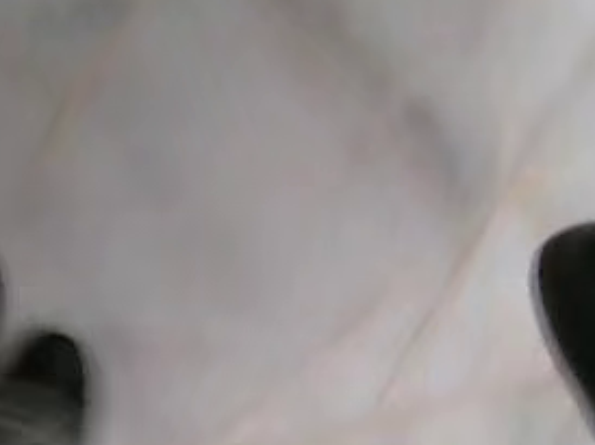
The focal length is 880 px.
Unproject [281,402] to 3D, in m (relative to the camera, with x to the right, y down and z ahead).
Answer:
(-0.013, 0.128, 0.620)

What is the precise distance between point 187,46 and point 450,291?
0.832ft

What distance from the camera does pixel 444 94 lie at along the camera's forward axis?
64.0 cm

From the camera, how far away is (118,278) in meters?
0.612

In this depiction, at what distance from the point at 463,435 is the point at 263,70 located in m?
0.293

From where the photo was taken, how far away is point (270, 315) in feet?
2.040

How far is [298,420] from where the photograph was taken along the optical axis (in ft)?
2.038

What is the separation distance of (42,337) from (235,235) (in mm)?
157

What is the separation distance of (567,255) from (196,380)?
0.533 m

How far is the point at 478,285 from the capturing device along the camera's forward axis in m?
0.637

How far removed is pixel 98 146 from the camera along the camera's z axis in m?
0.614

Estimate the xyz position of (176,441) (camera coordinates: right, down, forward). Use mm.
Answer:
(-86, 157, 612)

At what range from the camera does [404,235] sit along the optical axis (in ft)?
2.078

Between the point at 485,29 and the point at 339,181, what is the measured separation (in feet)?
0.483

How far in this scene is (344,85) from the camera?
0.634 metres

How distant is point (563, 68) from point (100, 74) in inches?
12.78

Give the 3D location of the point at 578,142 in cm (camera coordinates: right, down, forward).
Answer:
(19.2, -5.5, 64.8)

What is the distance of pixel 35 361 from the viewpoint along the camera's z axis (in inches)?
22.87
